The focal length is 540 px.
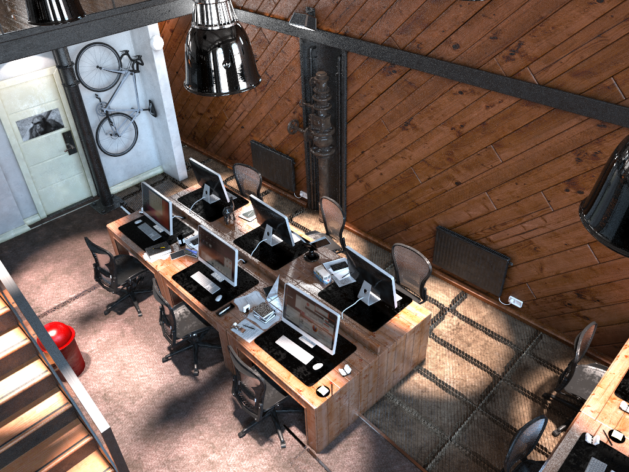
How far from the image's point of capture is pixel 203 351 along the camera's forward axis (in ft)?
21.2

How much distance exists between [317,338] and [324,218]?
233cm

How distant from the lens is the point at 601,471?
171 inches

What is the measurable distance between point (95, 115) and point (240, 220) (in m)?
3.28

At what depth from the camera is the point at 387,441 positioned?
545 cm

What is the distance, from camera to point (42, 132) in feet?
27.3

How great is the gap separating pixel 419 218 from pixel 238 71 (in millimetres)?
4684

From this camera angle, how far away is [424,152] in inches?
263

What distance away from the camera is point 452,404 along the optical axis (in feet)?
19.0

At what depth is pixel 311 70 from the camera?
747cm

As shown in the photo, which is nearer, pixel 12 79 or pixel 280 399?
pixel 280 399

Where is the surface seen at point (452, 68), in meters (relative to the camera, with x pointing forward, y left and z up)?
(5.83, -1.47, 1.79)

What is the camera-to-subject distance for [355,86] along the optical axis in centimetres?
700

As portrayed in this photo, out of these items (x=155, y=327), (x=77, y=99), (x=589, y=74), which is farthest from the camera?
(x=77, y=99)

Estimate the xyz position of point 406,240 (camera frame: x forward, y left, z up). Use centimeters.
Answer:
(761, -129, -6)

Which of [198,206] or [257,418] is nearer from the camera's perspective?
[257,418]

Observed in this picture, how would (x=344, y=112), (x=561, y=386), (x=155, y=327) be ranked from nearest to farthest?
1. (x=561, y=386)
2. (x=155, y=327)
3. (x=344, y=112)

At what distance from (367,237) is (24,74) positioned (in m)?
5.46

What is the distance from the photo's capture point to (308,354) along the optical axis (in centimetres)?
540

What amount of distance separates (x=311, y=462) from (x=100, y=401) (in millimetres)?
2430

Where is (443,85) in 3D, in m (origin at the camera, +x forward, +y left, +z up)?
(6.06, -1.43, 1.67)

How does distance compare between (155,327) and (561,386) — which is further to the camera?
(155,327)

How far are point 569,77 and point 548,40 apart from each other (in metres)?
0.38
